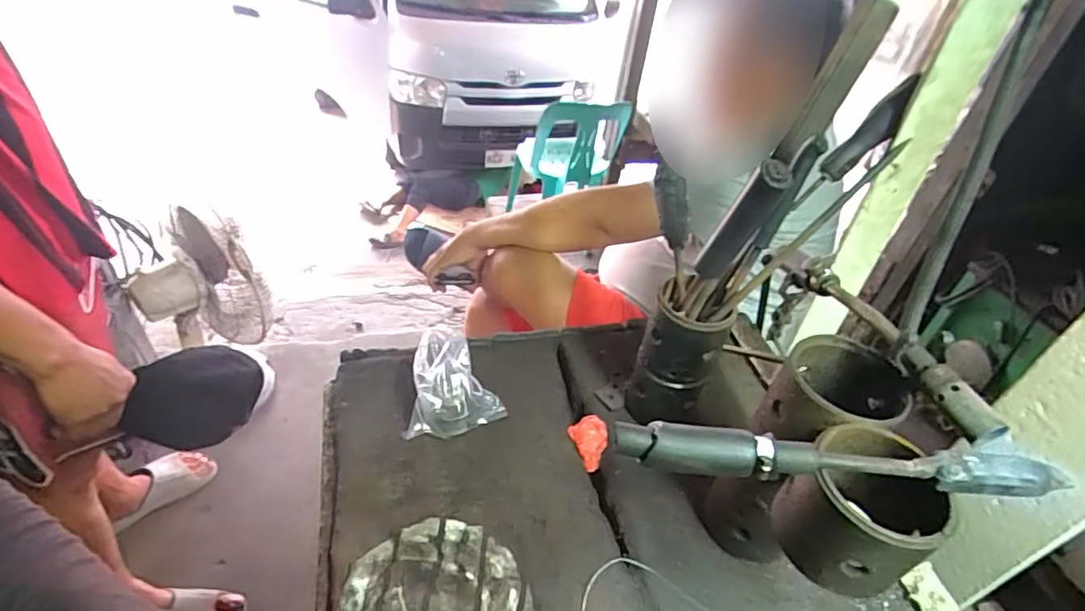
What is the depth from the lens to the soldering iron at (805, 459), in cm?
35.9
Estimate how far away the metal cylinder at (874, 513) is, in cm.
39.1
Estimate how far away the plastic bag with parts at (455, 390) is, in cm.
65.6
